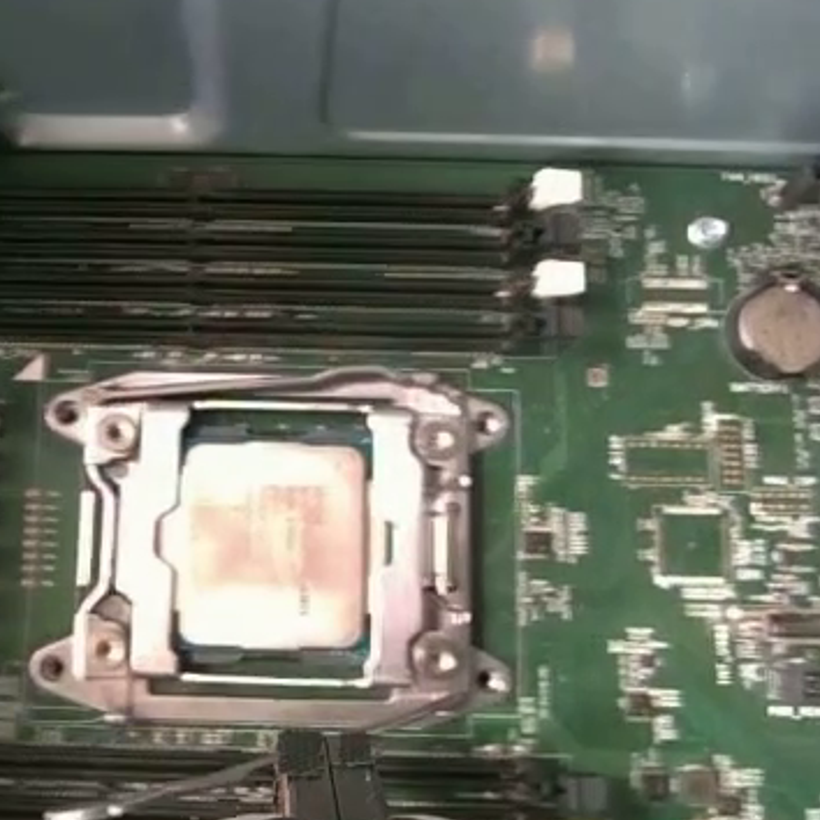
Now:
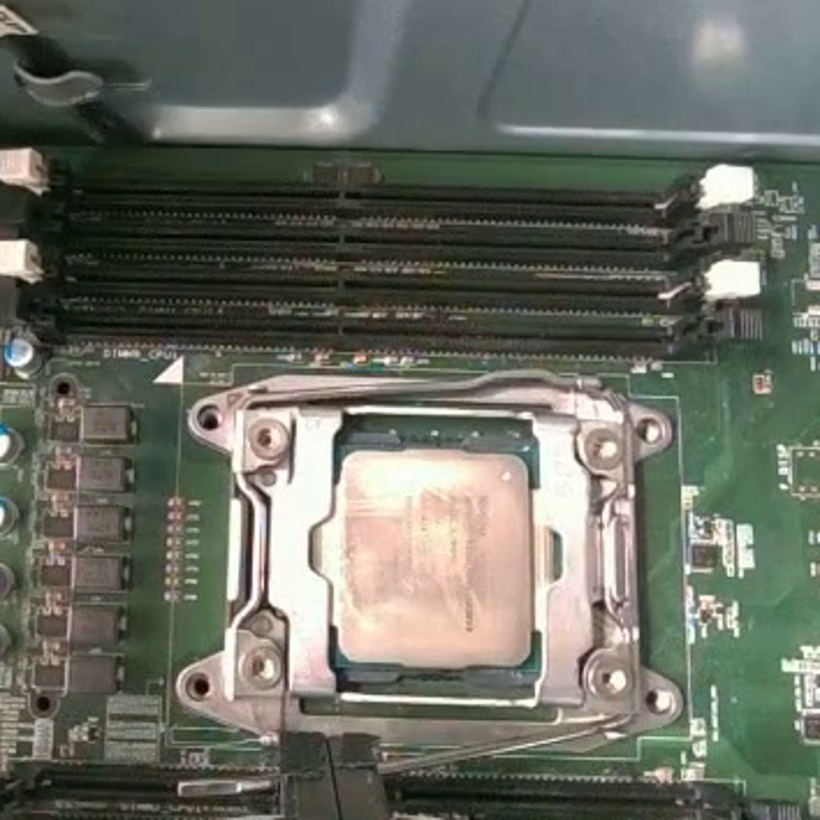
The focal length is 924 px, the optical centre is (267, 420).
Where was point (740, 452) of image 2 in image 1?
[574, 443]
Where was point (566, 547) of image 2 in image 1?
[399, 535]
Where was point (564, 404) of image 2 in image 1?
[403, 398]
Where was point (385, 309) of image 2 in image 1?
[236, 308]
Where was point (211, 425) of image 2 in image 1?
[70, 419]
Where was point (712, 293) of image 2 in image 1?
[538, 291]
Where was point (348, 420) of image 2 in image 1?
[196, 414]
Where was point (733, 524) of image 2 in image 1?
[565, 512]
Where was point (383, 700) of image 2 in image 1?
[224, 680]
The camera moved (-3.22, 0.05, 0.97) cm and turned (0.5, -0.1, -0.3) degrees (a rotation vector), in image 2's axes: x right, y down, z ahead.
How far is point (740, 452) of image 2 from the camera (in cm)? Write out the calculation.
In image 1: (574, 443)
Lens distortion: small
With the camera's turn undone = (574, 443) rotated by (-0.5, 0.1, 0.3) degrees = (576, 453)
Parallax in x = 576 − 740 = -164 px
Pixels from centre = 576 − 267 = 309 px
Depth = (focal length × move right − pixels from centre × move ahead) ÷ parallax = (924 × (-3.22) − 309 × 0.97) ÷ (-164) = (-2975.28 − 299.73) ÷ (-164) = -3275.01 ÷ (-164) = 20.0 cm
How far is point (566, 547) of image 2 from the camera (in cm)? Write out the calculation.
In image 1: (399, 535)
Lens distortion: small
With the camera's turn undone = (399, 535) rotated by (-0.5, 0.1, 0.3) degrees = (400, 544)
Parallax in x = 400 − 566 = -166 px
Pixels from centre = 400 − 267 = 133 px
Depth = (focal length × move right − pixels from centre × move ahead) ÷ parallax = (924 × (-3.22) − 133 × 0.97) ÷ (-166) = (-2975.28 − 129.01) ÷ (-166) = -3104.29 ÷ (-166) = 18.7 cm
